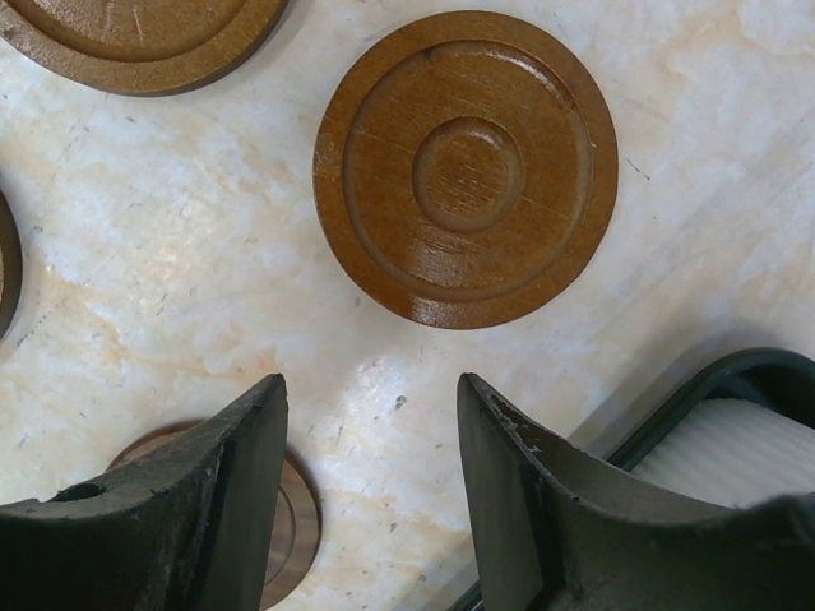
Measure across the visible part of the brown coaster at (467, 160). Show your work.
Actual size: about 10.8 cm
Edge pixels: (314, 170), (616, 170)
Apparent size = 616 - 314 = 302 px
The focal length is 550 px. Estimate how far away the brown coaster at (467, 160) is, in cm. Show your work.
Distance from the camera = focal length * actual size / apparent size = 550 * 10.8 / 302 = 19.7 cm
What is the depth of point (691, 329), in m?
0.228
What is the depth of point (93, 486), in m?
0.075
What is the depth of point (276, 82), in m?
0.190
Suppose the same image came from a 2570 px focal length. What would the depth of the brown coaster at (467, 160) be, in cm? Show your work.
Distance from the camera = focal length * actual size / apparent size = 2570 * 10.8 / 302 = 91.9 cm
